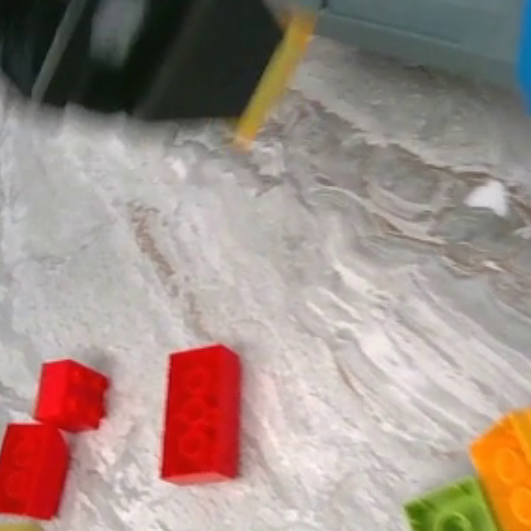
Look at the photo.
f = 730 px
Would the grey bin at (371, 2) be on the left or right hand side of a person facing the camera head-on?
A) right
B) left
=> B
Which half of the photo would a careless crop have to discard to lose the part of the grey bin at (371, 2), left or right?
A) right
B) left
=> A
